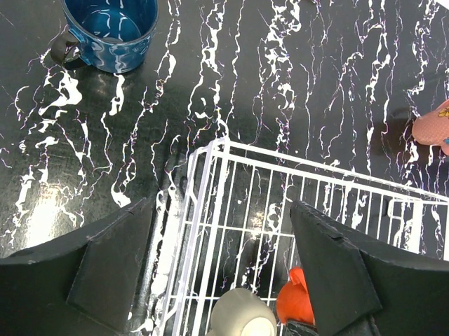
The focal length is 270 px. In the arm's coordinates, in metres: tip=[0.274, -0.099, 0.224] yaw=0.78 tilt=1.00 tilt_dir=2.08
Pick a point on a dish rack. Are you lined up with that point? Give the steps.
Dish rack: pixel (234, 243)
Where the gripper would land if it went straight down: (158, 197)
Offset right in the image: about 0.108 m
Offset up in the image: about -0.063 m
Image right, in the arm's axes = (cos(yaw), sin(yaw)) = (cos(0.78), sin(0.78)) = (0.711, 0.703)
Image up, in the arm's axes = (-sin(yaw), cos(yaw)) = (-0.703, 0.711)
Move = offset right * image right + offset up * image up = 0.108 * (0.711, 0.703) + (-0.063) * (-0.703, 0.711) = (0.121, 0.031) m
Target = tip + move = (0.274, -0.099) + (0.121, 0.031) = (0.395, -0.068) m
Distance to move = sqrt(0.121^2 + 0.031^2) = 0.125 m
Lined up (within 0.02 m)? 0.125 >= 0.02, so no
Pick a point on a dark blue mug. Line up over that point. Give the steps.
Dark blue mug: pixel (108, 24)
Where the gripper would land if it went straight down: (158, 197)
Offset right in the image: about -0.069 m
Offset up in the image: about 0.210 m
Image right, in the arm's axes = (cos(yaw), sin(yaw)) = (cos(0.78), sin(0.78)) = (0.711, 0.703)
Image up, in the arm's axes = (-sin(yaw), cos(yaw)) = (-0.703, 0.711)
Move = offset right * image right + offset up * image up = -0.069 * (0.711, 0.703) + 0.210 * (-0.703, 0.711) = (-0.197, 0.101) m
Target = tip + move = (0.274, -0.099) + (-0.197, 0.101) = (0.077, 0.002) m
Distance to move = sqrt((-0.197)^2 + 0.101^2) = 0.221 m
Lined up to begin with (within 0.02 m)? 0.221 >= 0.02, so no
